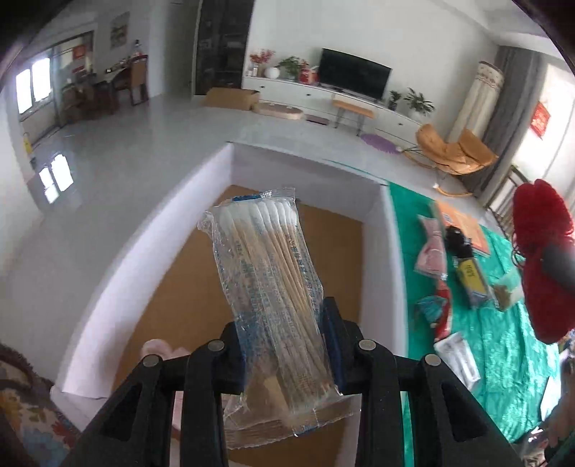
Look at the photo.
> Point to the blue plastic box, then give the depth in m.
I don't see any blue plastic box in this image.
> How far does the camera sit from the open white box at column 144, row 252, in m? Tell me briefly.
Close to 0.225 metres.
